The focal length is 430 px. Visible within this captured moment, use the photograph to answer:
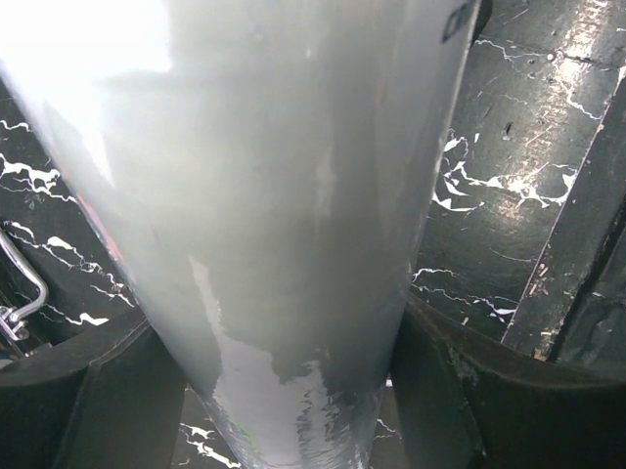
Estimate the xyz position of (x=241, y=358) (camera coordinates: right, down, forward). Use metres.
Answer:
(-0.015, 0.025, 0.086)

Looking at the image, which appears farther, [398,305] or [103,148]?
[398,305]

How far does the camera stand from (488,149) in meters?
0.276

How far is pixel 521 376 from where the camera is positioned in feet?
0.228

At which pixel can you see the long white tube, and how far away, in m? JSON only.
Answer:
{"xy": [280, 195], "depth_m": 0.060}

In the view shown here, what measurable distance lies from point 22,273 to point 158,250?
38.1 cm

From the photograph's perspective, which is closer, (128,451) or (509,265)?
(128,451)

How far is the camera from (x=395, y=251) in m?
0.079

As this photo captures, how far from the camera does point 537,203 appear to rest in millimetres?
274

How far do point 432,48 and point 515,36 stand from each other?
0.829ft

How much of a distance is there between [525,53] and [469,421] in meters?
0.257

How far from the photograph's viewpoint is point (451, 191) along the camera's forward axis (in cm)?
28.5

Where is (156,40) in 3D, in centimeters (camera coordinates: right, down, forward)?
(-1.7, -2.1, 4.6)

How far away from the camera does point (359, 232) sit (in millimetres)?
69

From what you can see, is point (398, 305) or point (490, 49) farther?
point (490, 49)

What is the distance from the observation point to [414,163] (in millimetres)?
68

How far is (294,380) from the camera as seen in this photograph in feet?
0.299

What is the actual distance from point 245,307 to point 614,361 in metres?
0.301
